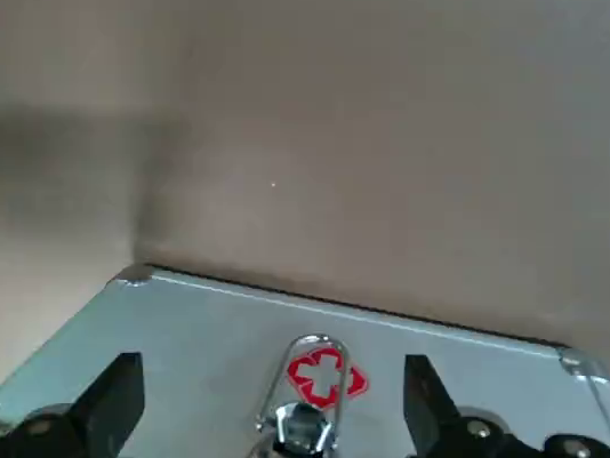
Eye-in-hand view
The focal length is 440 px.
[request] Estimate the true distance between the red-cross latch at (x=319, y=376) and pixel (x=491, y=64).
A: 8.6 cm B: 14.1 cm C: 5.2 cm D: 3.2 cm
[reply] B: 14.1 cm
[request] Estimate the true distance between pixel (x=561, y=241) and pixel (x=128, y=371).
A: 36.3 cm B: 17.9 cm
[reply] B: 17.9 cm
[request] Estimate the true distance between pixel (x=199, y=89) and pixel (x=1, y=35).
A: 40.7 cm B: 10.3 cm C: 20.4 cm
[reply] B: 10.3 cm
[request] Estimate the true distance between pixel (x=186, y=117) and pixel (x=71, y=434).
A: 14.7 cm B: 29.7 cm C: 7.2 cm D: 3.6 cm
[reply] A: 14.7 cm
